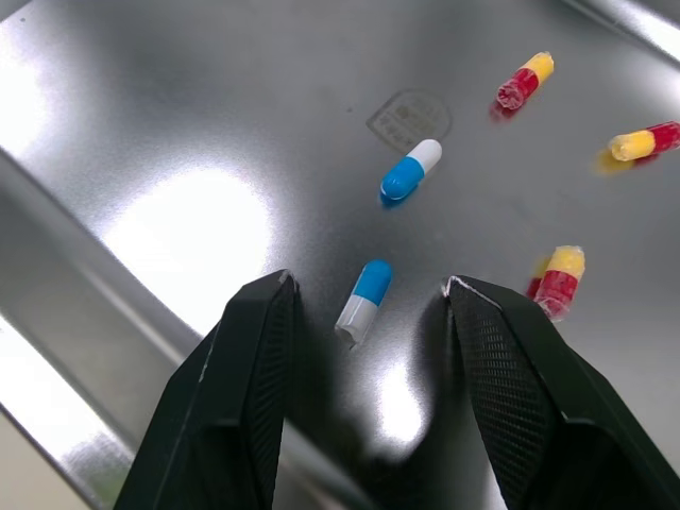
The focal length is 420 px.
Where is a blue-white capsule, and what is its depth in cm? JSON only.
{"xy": [402, 180], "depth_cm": 10.9}
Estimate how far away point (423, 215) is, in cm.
11.2
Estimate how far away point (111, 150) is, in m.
0.11
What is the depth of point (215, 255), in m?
0.10
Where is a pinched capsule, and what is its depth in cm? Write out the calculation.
Location: (529, 77)
Opposite edges: (501, 105), (551, 55)
Apparent size = √((551 − 501)² + (105 − 55)²) = 71 px
Actual size ≈ 2.1 cm
Depth = focal length × actual size ÷ apparent size = 420 × 2.1 ÷ 71 = 12.4 cm
